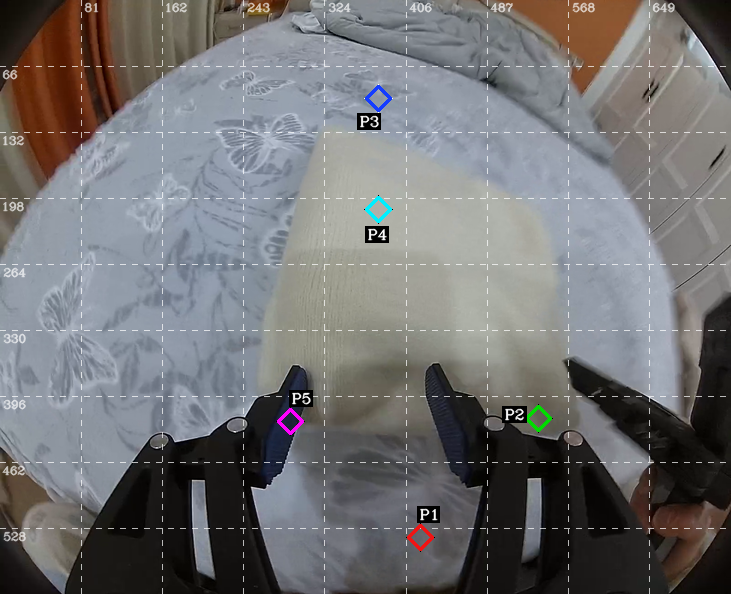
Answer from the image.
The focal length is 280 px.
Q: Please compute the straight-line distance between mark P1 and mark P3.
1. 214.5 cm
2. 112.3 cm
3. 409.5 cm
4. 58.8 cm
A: 4
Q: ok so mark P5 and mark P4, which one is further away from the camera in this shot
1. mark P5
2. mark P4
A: 2
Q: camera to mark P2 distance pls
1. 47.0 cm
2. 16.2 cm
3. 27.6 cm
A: 2
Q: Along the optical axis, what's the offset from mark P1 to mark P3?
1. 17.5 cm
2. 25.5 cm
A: 2
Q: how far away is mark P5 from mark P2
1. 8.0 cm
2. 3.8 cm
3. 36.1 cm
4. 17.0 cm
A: 4
